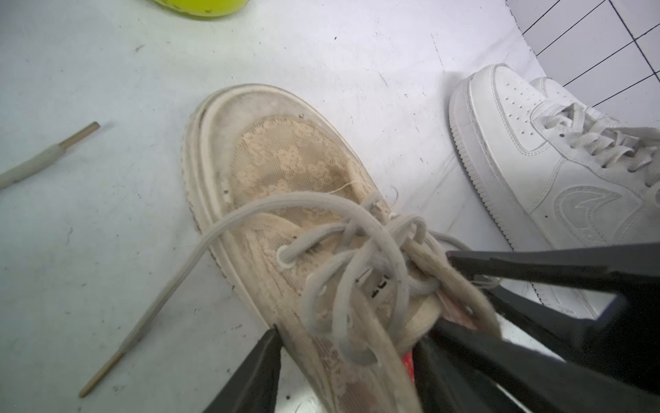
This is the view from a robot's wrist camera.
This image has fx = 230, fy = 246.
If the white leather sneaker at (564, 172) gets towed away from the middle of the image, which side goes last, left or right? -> left
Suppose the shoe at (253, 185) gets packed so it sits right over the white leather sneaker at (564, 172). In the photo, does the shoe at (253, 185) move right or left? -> right
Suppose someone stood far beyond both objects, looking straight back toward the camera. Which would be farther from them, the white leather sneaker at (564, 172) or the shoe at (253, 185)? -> the shoe
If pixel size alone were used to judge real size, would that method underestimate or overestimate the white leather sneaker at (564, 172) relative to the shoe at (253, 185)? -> underestimate
